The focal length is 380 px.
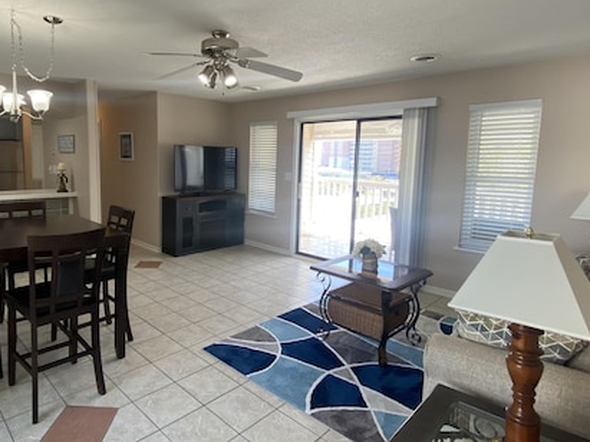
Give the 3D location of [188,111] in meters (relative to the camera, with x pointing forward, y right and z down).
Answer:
(5.69, -1.70, -1.73)

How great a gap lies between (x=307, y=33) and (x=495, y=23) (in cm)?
123

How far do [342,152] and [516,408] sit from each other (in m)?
4.34

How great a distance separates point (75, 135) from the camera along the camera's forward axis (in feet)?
15.4

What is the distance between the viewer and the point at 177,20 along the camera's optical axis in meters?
2.35

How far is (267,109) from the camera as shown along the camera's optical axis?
5791mm

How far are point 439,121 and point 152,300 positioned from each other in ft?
11.9

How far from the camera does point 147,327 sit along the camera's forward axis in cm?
319

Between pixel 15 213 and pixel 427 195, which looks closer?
pixel 15 213

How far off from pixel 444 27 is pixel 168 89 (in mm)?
3697

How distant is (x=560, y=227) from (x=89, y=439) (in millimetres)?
4095

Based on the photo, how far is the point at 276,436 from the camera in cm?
213

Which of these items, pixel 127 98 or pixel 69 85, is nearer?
pixel 69 85

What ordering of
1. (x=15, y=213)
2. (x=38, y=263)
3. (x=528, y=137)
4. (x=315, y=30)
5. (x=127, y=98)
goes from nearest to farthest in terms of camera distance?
(x=38, y=263) → (x=315, y=30) → (x=15, y=213) → (x=528, y=137) → (x=127, y=98)

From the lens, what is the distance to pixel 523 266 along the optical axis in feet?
3.92

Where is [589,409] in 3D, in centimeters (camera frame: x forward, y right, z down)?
(155, 100, 65)

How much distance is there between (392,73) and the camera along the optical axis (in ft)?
13.8

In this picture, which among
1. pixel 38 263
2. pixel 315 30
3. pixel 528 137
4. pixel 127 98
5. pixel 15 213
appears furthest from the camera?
pixel 127 98

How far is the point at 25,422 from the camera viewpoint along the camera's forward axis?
1975 millimetres

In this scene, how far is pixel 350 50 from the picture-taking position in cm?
327

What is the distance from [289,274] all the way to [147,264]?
193 cm

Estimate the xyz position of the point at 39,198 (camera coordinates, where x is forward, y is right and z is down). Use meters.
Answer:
(4.19, -3.12, -0.27)

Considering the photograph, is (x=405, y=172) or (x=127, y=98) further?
(x=127, y=98)
